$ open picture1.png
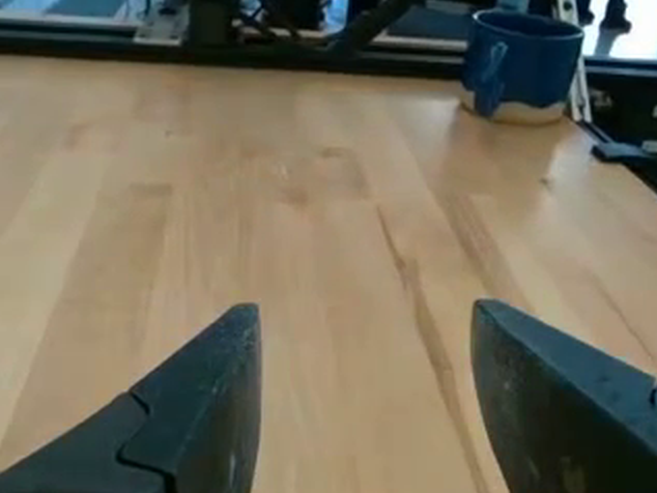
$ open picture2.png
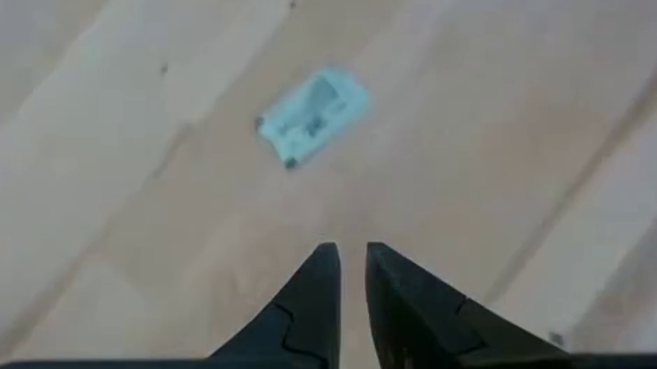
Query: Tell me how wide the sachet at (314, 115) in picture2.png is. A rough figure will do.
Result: Best guess: 0.03 m.
